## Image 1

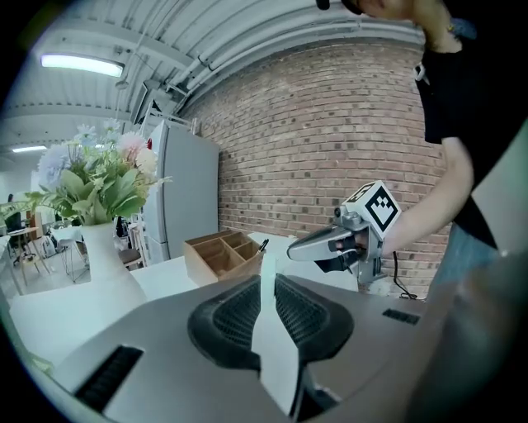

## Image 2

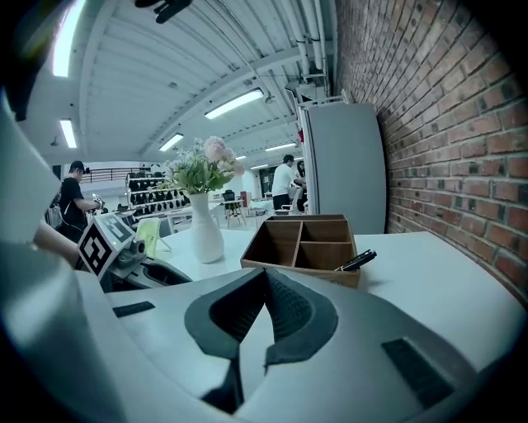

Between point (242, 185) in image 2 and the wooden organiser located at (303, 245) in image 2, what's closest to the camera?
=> The wooden organiser located at (303, 245) in image 2, by the look of it.
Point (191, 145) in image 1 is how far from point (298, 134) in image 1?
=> 81.0 cm or so.
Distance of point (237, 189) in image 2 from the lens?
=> Point (237, 189) in image 2 sits about 438.2 cm away.
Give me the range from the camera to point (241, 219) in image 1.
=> Estimated at 109.6 cm.
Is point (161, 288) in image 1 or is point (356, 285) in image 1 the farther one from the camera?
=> Point (356, 285) in image 1.
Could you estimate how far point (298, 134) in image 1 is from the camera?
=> It's about 77.6 cm away.
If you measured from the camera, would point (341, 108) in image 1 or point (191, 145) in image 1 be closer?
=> Point (341, 108) in image 1 sits closer.
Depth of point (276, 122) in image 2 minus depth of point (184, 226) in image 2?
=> 143.8 cm behind.
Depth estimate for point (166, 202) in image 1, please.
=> Around 72.0 cm.
